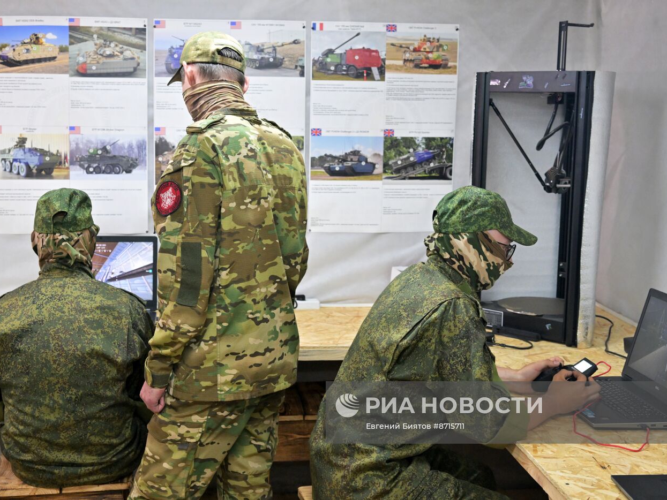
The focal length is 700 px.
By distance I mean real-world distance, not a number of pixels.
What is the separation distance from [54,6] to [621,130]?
7.92 feet

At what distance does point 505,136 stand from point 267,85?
1010 millimetres

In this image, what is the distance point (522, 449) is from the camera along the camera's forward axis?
1723 mm

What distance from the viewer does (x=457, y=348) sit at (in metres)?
1.67

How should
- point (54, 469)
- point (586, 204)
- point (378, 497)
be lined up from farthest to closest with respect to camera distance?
point (586, 204) → point (54, 469) → point (378, 497)

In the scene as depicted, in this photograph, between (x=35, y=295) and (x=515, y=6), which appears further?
(x=515, y=6)

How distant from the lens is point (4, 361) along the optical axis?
1975mm

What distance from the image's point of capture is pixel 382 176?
10.0 ft

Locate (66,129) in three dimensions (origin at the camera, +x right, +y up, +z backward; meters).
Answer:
(-1.11, 0.50, -2.89)

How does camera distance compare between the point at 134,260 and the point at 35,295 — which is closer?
the point at 35,295

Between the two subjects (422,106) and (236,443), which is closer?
(236,443)

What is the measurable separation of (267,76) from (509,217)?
1.47 m

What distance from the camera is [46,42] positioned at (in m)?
2.83

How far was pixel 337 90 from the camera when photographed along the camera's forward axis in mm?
2983

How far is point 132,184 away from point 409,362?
1708mm

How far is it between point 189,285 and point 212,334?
0.15 m

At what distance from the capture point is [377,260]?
10.3 feet

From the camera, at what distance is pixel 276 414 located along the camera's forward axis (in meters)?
2.04

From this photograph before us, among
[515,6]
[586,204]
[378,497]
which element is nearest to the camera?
[378,497]

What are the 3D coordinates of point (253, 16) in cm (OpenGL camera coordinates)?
(-33, 98, -292)

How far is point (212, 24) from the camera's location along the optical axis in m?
2.89

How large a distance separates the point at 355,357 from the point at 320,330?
93 centimetres

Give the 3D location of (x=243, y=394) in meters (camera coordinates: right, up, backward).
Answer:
(-0.24, -0.38, -1.84)
